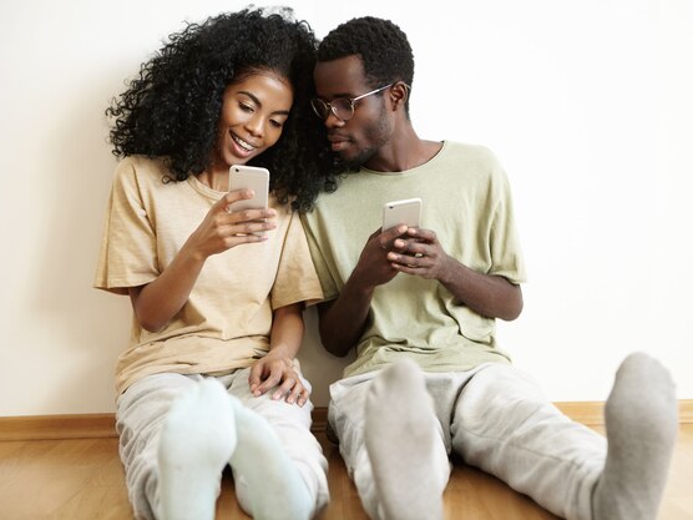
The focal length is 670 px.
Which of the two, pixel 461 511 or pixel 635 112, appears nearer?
pixel 461 511

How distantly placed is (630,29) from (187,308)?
149 cm

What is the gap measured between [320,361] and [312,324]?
110mm

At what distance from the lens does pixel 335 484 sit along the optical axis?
1.52 m

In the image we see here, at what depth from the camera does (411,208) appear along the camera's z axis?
1.51 metres

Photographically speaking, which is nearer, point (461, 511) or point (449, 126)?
point (461, 511)

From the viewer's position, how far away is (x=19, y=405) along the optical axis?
75.0 inches

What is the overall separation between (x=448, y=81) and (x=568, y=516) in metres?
1.25

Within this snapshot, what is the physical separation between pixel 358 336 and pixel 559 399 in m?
0.70

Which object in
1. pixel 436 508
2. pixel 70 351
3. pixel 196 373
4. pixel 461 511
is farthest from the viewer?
pixel 70 351

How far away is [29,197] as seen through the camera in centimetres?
187

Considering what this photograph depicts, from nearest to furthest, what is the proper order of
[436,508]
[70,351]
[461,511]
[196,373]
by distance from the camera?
[436,508] → [461,511] → [196,373] → [70,351]

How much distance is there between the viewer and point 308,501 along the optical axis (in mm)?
1115

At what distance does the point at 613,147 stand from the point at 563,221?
0.27 m

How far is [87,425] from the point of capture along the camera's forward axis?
192 centimetres

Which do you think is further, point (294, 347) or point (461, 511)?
point (294, 347)

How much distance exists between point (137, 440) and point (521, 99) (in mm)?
1389

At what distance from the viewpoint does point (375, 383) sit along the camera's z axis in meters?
1.01

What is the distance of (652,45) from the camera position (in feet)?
6.47

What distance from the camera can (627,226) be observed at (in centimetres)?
200

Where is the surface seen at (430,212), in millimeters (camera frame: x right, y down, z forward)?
(220, -124, 1751)

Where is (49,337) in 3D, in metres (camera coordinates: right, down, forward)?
(-0.83, 0.22, 1.90)

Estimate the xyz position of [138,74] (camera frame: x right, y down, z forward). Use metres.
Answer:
(-0.57, -0.51, 1.86)
